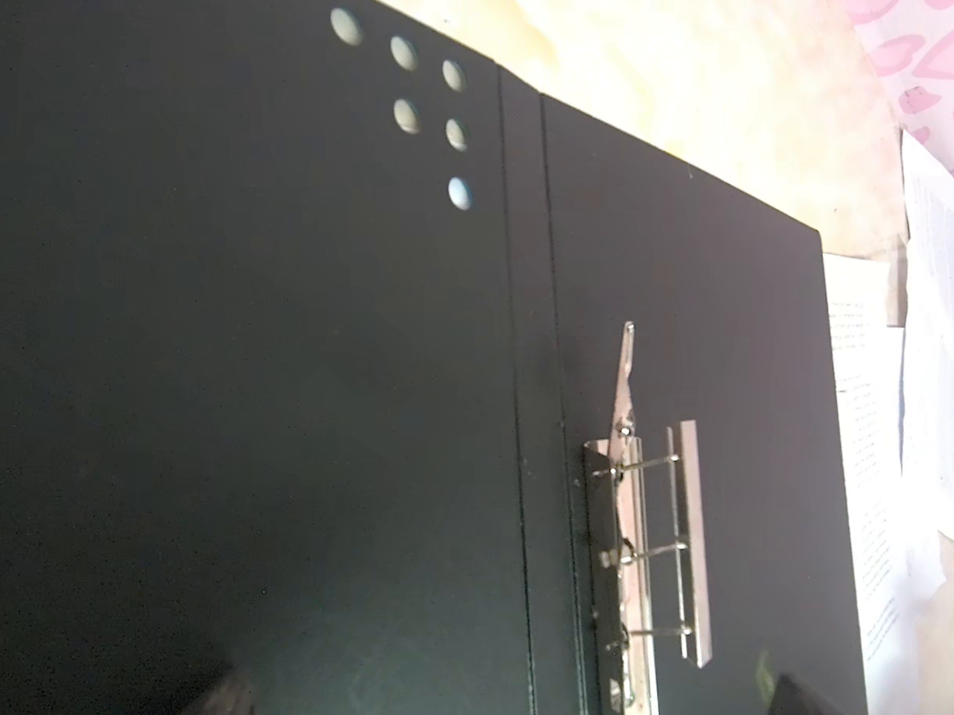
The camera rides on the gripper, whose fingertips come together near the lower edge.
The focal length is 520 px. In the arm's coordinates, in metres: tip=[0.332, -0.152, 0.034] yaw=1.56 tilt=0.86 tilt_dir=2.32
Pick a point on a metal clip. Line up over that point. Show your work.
Metal clip: pixel (615, 461)
Spot straight below the gripper: (403, 652)
Error right in the picture: about 0.068 m
Error up in the picture: about 0.040 m
Picture right, in the arm's axes = (cos(yaw), sin(yaw)) = (cos(1.56), sin(1.56)) = (0.011, 1.000)
Picture up, in the arm's axes = (-sin(yaw), cos(yaw)) = (-1.000, 0.011)
Move = error right * picture right + error up * picture up = 0.068 * (0.011, 1.000) + 0.040 * (-1.000, 0.011) = (-0.039, 0.068) m
Target = tip + move = (0.332, -0.152) + (-0.039, 0.068) = (0.293, -0.084) m
Length of the move = sqrt((-0.039)^2 + 0.068^2) = 0.078 m
Lined up already (within 0.02 m)? 0.078 >= 0.02, so no
